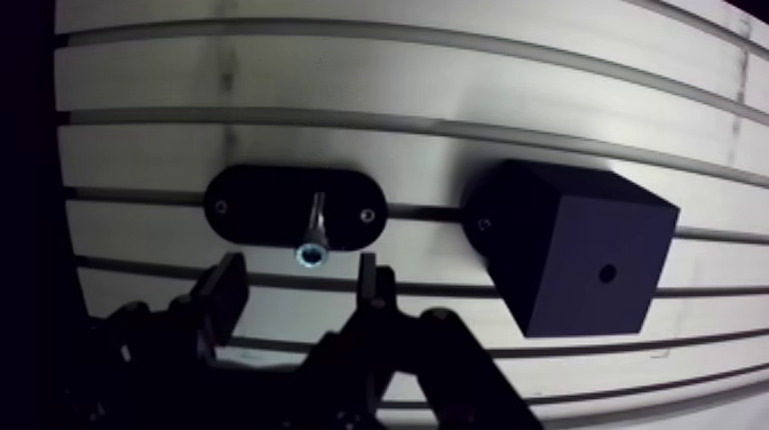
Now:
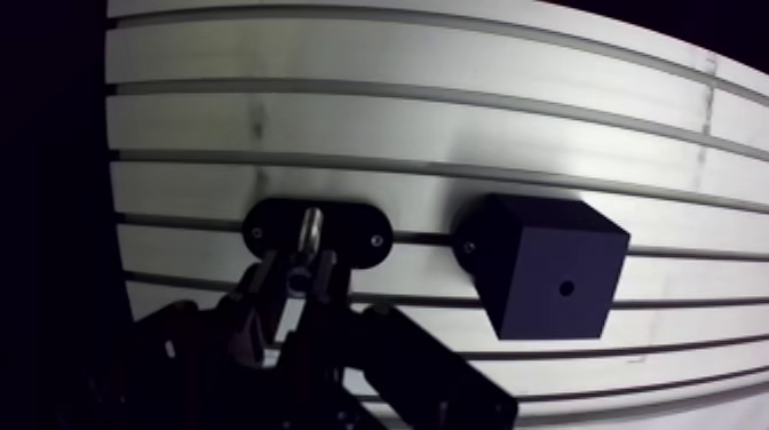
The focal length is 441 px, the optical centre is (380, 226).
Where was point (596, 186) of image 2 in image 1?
[626, 155]
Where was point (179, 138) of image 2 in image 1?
[134, 95]
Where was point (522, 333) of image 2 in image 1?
[554, 329]
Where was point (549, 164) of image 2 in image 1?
[575, 126]
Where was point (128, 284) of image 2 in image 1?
[81, 271]
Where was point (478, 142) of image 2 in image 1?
[494, 97]
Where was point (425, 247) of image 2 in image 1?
[427, 224]
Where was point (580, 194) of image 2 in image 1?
[609, 164]
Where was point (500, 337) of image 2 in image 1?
[526, 334]
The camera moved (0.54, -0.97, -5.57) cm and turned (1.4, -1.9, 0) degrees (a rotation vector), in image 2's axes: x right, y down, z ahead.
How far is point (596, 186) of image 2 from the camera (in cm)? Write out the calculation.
Match in image 1: (626, 155)
Lens distortion: too large to triangulate
Estimated depth ≈ 30.0 cm
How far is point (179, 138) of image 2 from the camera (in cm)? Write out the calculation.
Match in image 1: (134, 95)
Lens distortion: too large to triangulate
Estimated depth ≈ 28.2 cm
